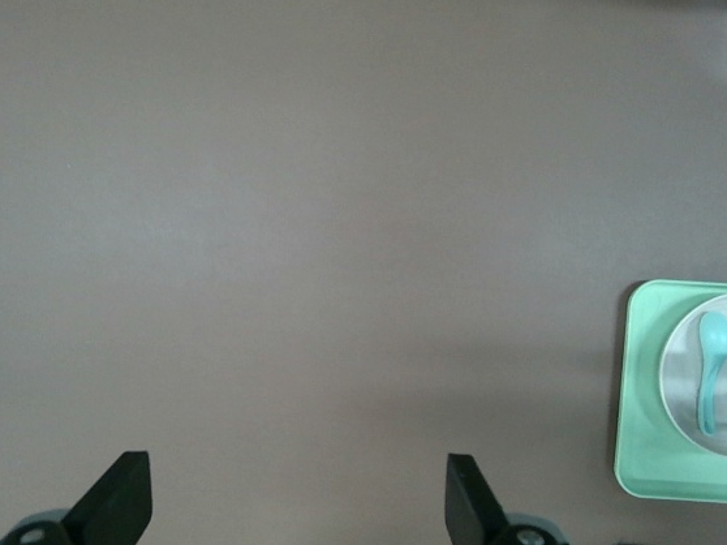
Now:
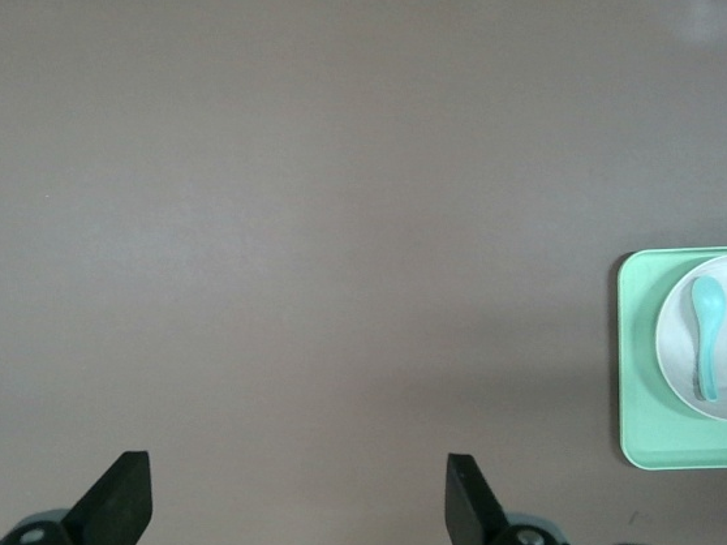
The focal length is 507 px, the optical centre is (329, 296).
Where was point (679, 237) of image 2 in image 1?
[692, 271]
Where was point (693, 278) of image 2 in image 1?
[702, 312]
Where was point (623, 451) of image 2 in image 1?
[616, 477]
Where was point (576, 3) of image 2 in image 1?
[614, 29]
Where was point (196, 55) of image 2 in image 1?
[232, 41]
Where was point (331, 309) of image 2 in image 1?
[341, 307]
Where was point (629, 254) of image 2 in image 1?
[642, 282]
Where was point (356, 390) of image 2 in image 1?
[358, 390]
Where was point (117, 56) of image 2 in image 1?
[154, 34]
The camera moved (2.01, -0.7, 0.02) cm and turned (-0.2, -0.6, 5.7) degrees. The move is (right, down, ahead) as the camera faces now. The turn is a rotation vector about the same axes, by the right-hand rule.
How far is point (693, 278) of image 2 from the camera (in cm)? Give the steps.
Same point in image 1: (702, 312)
Lens distortion: small
Corrected for the turn = (702, 312) rotated by (0.2, 0.6, -5.7) degrees = (710, 273)
Parallax in x = 710 - 693 = 17 px
Pixels from centre = 710 - 329 = 381 px
Depth = (focal length * move right - pixels from centre * move ahead) / parallax = (507 * 2.01 - 381 * 0.02) / 17 = (1019.07 - 7.62) / 17 = 1011.45 / 17 = 59.5 cm
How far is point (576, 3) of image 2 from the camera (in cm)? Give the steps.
Same point in image 1: (614, 29)
Lens distortion: small
Corrected for the turn = (614, 29) rotated by (0.2, 0.6, -5.7) degrees = (593, -2)
Parallax in x = 593 - 576 = 17 px
Pixels from centre = 593 - 329 = 264 px
Depth = (focal length * move right - pixels from centre * move ahead) / parallax = (507 * 2.01 - 264 * 0.02) / 17 = (1019.07 - 5.28) / 17 = 1013.79 / 17 = 59.6 cm
